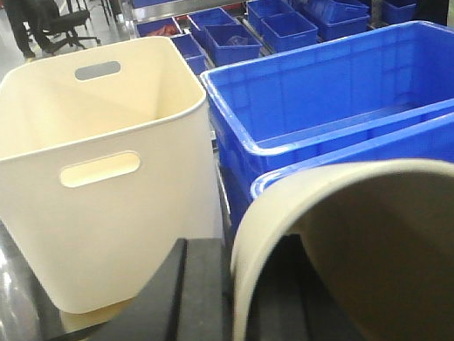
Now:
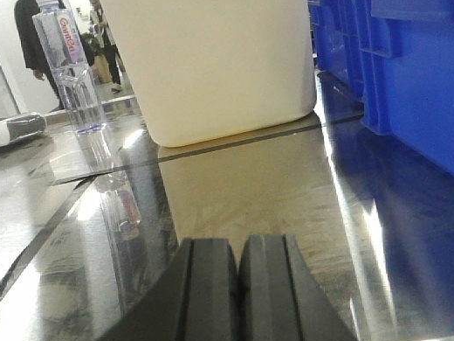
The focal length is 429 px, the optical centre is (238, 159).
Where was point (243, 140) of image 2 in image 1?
hidden
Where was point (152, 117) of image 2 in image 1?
[54, 291]
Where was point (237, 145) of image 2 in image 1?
hidden
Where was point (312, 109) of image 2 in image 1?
hidden
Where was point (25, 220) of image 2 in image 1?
out of view
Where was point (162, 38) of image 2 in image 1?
[63, 229]
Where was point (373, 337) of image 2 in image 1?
out of view
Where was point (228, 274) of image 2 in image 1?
on the gripper
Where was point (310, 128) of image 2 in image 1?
hidden
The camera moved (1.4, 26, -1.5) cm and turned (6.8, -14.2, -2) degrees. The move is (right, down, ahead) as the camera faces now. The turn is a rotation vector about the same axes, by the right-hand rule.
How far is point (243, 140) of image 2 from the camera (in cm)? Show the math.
Same point in image 1: hidden, so can't triangulate
Estimated depth ≈ 51.8 cm
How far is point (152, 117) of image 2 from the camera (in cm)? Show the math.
Same point in image 1: (54, 291)
Lens distortion: small
Without the rotation = (54, 291) rotated by (-6.8, 14.2, 2) degrees = (160, 333)
Shift in y = 333 - 117 = 216 px
Pixels from centre = 333 - 159 = 174 px
Depth = (focal length * move down - pixels from centre * move ahead) / shift = (429 * 26 - 174 * (-1.5)) / 216 = (11154 - (-261)) / 216 = 11415 / 216 = 52.8 cm
